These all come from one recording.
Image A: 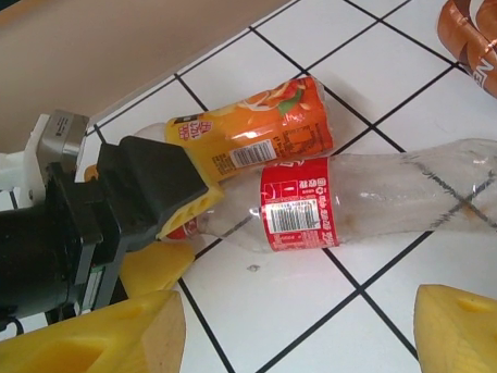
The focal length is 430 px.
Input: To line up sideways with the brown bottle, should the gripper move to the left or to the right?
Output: right
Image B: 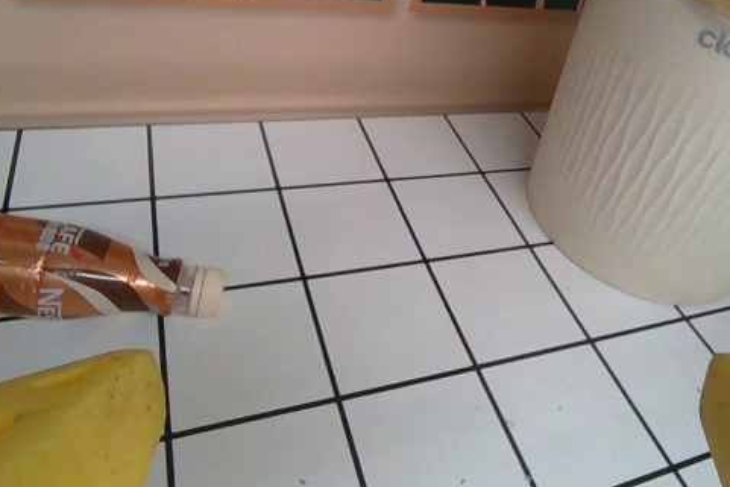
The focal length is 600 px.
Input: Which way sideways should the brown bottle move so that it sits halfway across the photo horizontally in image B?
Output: right
